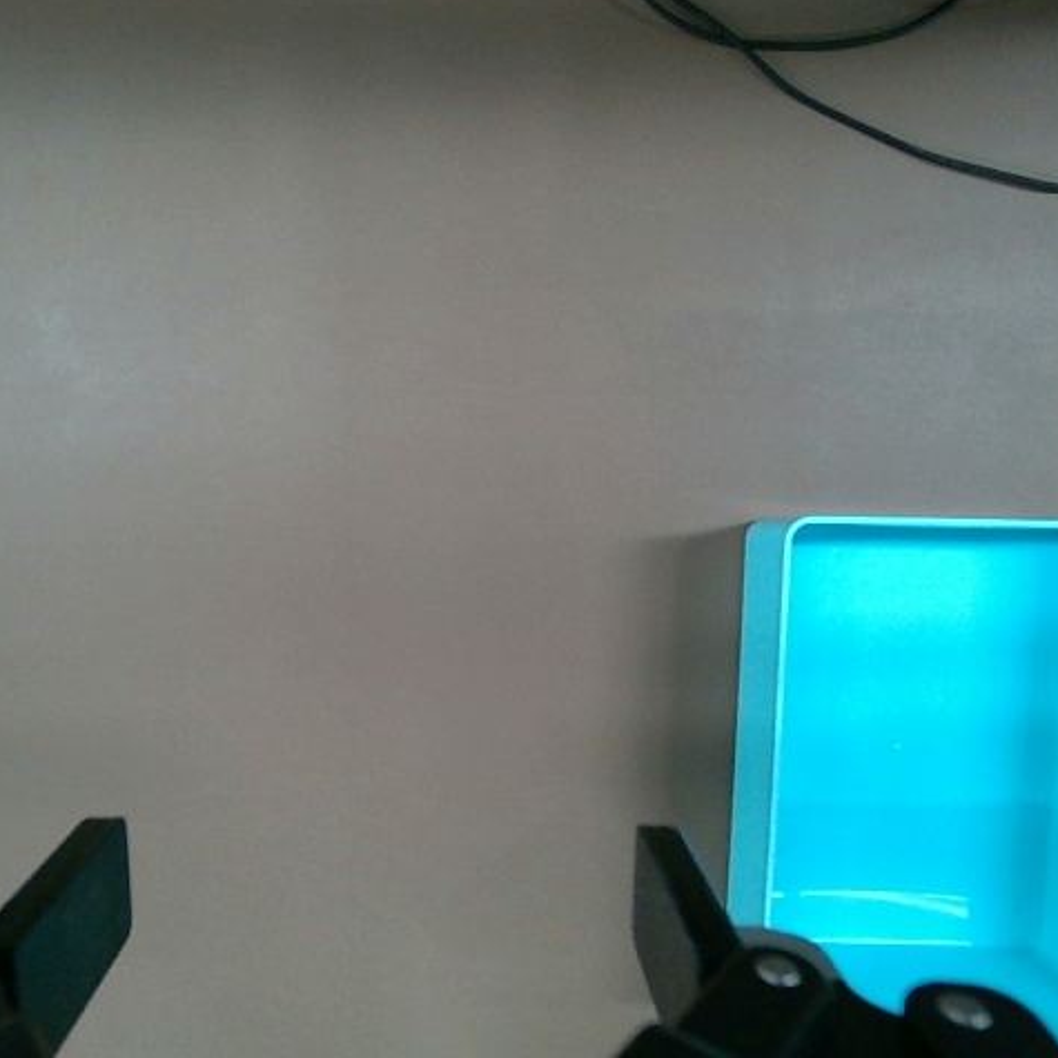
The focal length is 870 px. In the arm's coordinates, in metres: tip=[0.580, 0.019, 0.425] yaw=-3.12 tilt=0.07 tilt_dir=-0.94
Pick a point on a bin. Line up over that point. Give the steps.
Bin: at (765, 727)
Going straight down, the gripper lands at: (451, 578)
Error right in the image ≈ 0.190 m
Error up in the image ≈ -0.084 m
Image right, in the arm's axes = (cos(yaw), sin(yaw)) = (cos(-3.12), sin(-3.12)) = (-1.000, -0.022)
Image up, in the arm's axes = (-sin(yaw), cos(yaw)) = (0.022, -1.000)
Move = error right × image right + error up × image up = 0.190 × (-1.000, -0.022) + (-0.084) × (0.022, -1.000) = (-0.192, 0.080) m
Goal = tip + move = (0.580, 0.019) + (-0.192, 0.080) = (0.388, 0.099) m
Distance to move = √((-0.192)² + 0.080²) = 0.208 m
Lined up already (within 0.02 m)? 0.208 ≥ 0.02, so no
